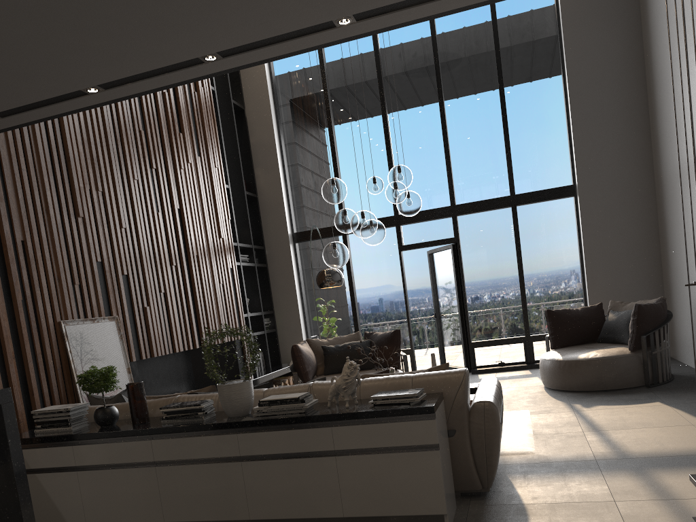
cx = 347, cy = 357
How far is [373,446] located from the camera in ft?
10.5

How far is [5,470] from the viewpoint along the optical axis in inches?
79.4

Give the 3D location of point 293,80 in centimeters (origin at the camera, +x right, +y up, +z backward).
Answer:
(-86, 435, -932)

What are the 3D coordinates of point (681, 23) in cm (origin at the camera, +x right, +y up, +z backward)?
(344, 345, -614)

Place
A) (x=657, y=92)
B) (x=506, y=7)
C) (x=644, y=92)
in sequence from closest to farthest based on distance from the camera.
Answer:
(x=657, y=92)
(x=644, y=92)
(x=506, y=7)

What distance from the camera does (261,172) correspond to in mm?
9359

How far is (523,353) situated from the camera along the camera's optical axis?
29.1 ft

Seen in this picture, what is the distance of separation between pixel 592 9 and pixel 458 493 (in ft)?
23.8

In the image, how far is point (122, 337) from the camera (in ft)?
18.2

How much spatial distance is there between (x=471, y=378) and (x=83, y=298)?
17.5 feet

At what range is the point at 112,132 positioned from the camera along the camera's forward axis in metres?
5.79

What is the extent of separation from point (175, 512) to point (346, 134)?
23.6 feet

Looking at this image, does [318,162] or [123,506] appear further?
[318,162]

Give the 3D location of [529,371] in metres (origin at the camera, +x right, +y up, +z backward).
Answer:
(2.57, -0.19, -8.43)

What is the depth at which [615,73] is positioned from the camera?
7.88m

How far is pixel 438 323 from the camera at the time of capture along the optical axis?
979cm

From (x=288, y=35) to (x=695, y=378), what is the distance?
5.60 meters

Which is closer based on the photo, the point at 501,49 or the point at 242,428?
the point at 242,428

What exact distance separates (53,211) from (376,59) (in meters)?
5.83

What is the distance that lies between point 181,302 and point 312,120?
427cm

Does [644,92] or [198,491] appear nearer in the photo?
[198,491]

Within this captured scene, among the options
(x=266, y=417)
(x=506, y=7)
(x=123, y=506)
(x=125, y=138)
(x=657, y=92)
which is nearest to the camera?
(x=266, y=417)

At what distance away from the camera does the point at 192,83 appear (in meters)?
7.40
